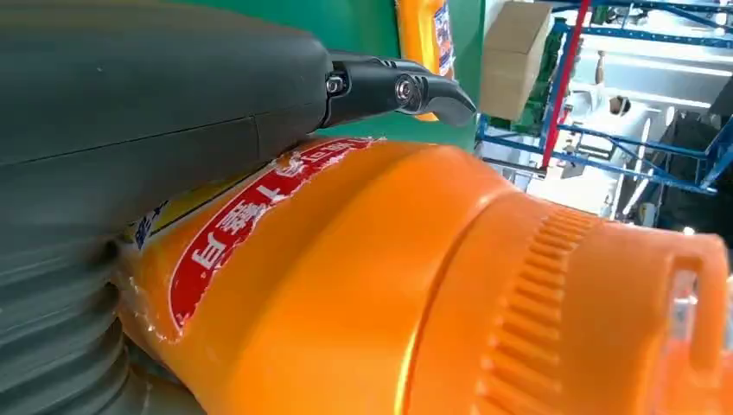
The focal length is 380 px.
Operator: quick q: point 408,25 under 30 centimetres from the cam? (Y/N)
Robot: N.
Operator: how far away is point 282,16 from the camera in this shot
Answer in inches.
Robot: Somewhere near 12.9 inches.
